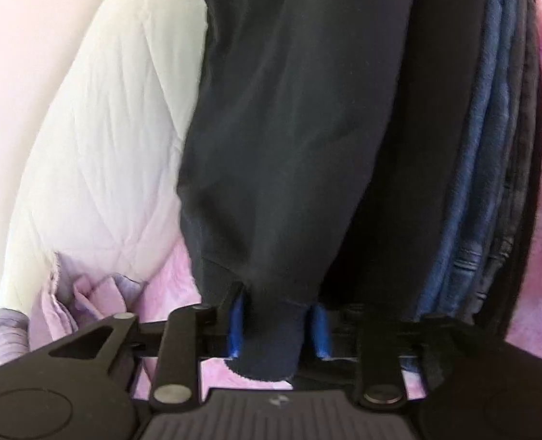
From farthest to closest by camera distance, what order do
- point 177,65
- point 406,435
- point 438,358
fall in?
point 177,65
point 438,358
point 406,435

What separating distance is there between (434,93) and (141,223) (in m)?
0.487

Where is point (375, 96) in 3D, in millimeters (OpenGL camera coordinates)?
(31, 37, -100)

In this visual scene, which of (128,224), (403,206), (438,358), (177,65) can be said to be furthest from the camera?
(128,224)

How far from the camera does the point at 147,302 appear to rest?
61.2 cm

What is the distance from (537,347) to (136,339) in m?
0.238

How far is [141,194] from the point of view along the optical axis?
491 mm

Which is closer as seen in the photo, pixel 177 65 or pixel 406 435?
pixel 406 435

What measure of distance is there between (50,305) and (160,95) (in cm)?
41.3

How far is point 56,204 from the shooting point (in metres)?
0.496

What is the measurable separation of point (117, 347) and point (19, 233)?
617 mm

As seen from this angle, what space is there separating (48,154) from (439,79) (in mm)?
524

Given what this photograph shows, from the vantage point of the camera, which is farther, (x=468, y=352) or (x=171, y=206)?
(x=171, y=206)

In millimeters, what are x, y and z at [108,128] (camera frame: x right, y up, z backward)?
(-214, 120, -427)

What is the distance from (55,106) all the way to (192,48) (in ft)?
0.764

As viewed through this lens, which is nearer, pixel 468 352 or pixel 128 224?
pixel 468 352

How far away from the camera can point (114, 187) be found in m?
0.481

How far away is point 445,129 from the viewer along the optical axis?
114mm

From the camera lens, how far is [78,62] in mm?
397

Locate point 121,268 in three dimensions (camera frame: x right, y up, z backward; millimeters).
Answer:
(-263, -84, -587)

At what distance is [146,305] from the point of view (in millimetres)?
611

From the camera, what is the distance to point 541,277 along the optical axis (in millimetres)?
189

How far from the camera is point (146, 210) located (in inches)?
20.01
